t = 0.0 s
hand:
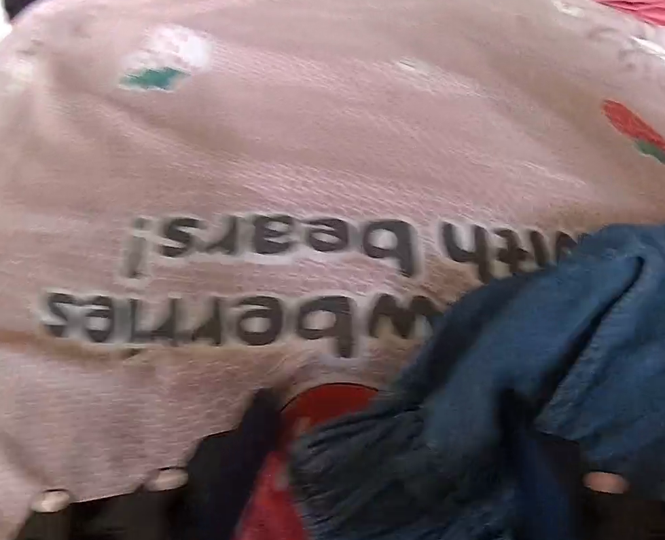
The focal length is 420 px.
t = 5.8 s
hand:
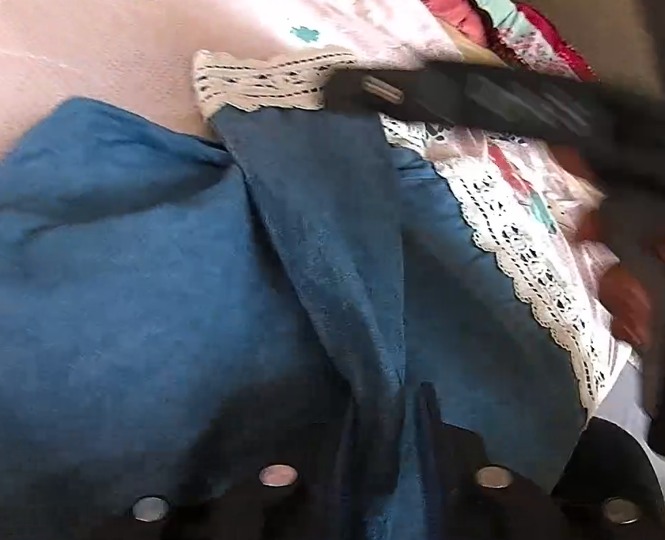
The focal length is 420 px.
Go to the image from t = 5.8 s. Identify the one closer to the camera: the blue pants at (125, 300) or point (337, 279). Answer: The blue pants at (125, 300)
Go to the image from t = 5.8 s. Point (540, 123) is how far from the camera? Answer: ~8.2 centimeters
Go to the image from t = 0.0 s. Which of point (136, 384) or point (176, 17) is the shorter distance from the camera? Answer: Point (136, 384)
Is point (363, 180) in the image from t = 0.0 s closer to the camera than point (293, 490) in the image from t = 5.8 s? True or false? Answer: False
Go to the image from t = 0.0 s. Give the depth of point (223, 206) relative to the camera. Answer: ~15.2 centimeters
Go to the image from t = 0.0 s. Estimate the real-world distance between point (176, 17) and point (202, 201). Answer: ~21.3 centimeters
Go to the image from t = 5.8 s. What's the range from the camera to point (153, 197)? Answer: ~14.0 centimeters
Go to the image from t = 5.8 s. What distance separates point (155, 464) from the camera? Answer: ~9.5 centimeters
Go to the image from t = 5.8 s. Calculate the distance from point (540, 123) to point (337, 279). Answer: ~8.1 centimeters
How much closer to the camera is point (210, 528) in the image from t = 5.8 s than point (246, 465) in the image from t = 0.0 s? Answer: 2.1 centimeters
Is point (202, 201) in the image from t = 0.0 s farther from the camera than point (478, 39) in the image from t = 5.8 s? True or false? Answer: False
